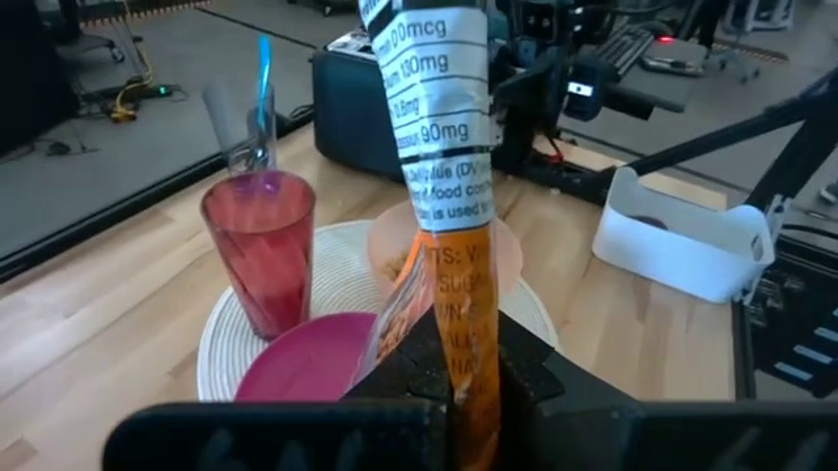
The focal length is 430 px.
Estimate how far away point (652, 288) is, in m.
0.548
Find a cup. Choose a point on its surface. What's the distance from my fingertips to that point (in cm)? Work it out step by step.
Where the fingertips would meet: pixel (461, 313), depth ≈ 11.0 cm
Cup: pixel (257, 204), depth ≈ 38.7 cm
Ahead = object depth - fingertip depth = 38.7 - 11.0 = 27.7 cm
Right of the fingertips ≈ -16.1 cm
Down from the fingertips ≈ -5.1 cm
Distance = √(ahead² + right² + down²) = √(27.7² + (-16.1)² + (-5.1)²) = 32.4 cm
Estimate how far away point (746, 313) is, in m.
0.524
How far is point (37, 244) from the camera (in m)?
0.478
